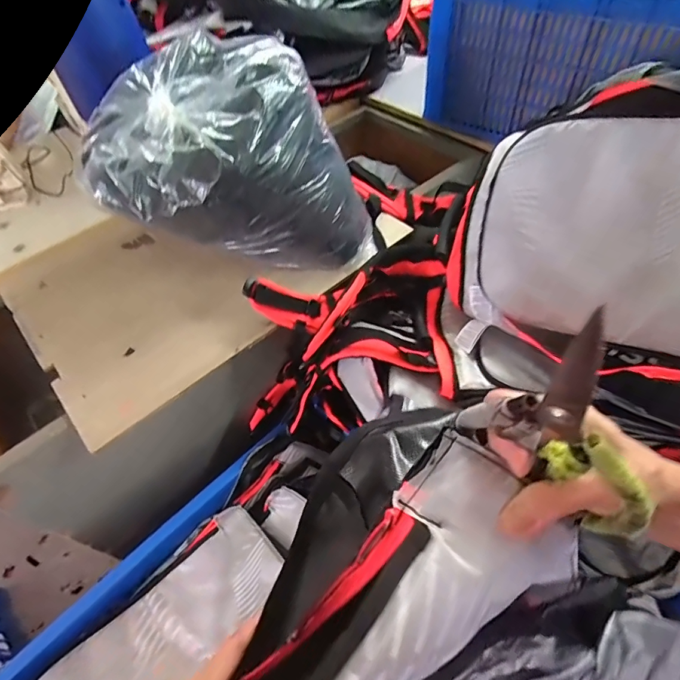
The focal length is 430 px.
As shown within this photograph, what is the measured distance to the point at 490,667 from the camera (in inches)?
13.98

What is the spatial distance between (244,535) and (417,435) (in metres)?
0.620

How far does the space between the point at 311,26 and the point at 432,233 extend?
596 mm

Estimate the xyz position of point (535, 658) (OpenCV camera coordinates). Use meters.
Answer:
(0.164, 0.267, 0.361)

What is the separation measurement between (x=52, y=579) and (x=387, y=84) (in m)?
1.708

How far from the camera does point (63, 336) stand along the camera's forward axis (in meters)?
0.753

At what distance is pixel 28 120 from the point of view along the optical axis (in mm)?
1345

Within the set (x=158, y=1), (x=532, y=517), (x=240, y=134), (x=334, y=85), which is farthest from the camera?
(x=158, y=1)

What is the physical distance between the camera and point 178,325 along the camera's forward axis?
0.756 metres

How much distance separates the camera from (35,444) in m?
0.654

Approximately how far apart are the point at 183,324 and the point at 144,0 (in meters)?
1.073

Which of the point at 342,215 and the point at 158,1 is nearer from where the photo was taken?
the point at 342,215

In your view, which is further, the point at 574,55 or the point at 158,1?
the point at 158,1

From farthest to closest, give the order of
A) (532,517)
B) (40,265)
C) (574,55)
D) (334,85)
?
(334,85) > (40,265) > (574,55) > (532,517)

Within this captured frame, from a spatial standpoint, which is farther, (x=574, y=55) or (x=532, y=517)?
(x=574, y=55)

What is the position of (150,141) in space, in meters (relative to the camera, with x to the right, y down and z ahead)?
(-0.291, -0.304, 0.660)

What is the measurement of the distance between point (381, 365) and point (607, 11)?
67.1 centimetres

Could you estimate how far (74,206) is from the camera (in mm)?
943

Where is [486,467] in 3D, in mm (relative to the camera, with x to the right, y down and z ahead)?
(83, 72, 243)

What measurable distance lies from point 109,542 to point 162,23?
1.413 meters

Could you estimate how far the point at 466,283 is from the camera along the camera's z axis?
778mm

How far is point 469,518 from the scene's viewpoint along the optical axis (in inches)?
9.20

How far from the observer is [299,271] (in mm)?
818
